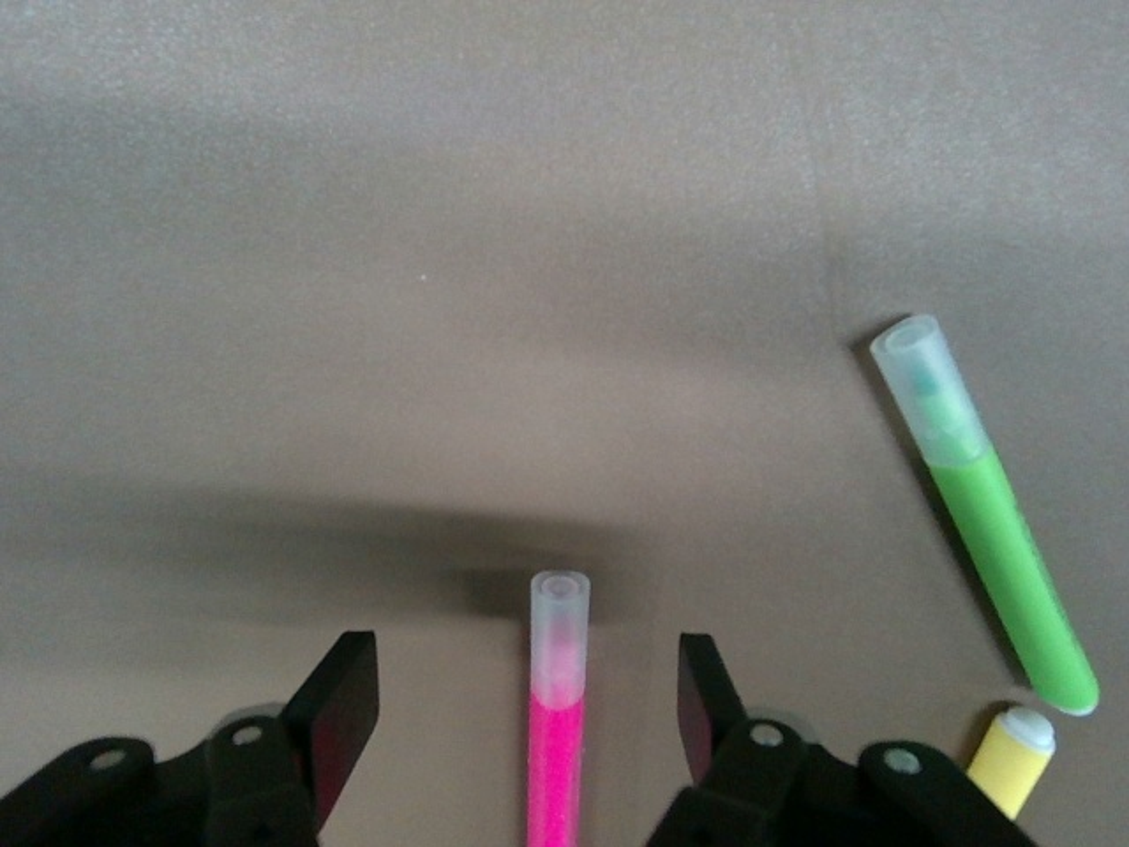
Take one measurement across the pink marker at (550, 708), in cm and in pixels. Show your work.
Physical span ≈ 1.5 cm
Opposite edges: (529, 708), (582, 709)
Span in the image = √((582 - 529)² + (709 - 708)²) = 53 px
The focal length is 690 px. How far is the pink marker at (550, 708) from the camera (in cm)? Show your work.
Distance from the camera = focal length × physical span / span in the image = 690 × 1.5 / 53 = 19.5 cm
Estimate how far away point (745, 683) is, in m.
0.205
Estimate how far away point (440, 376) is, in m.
0.167
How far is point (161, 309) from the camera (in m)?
0.159
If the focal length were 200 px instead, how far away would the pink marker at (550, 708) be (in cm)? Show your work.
Distance from the camera = focal length × physical span / span in the image = 200 × 1.5 / 53 = 5.7 cm
